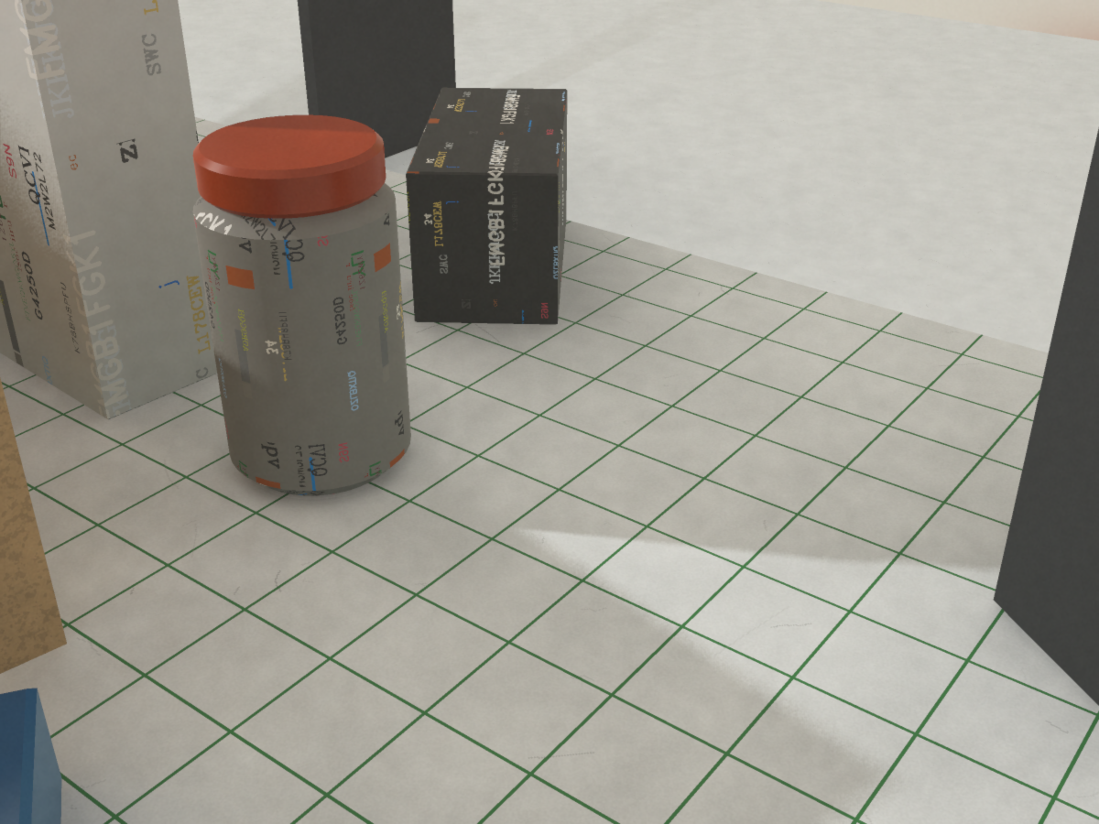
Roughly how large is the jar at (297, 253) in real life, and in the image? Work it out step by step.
Real size: about 12.4 cm
Opposite edges: (288, 115), (313, 494)
Size in the image = sqrt((313 - 288)^2 + (494 - 115)^2) = 380 px
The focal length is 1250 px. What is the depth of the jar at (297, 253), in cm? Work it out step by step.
Distance from the camera = focal length * real size / size in the image = 1250 * 12.4 / 380 = 40.8 cm
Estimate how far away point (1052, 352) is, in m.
0.330
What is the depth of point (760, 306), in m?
0.554
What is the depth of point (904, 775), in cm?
31.6
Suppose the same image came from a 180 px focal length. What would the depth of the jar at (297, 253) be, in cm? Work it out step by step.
Distance from the camera = focal length * real size / size in the image = 180 * 12.4 / 380 = 5.9 cm
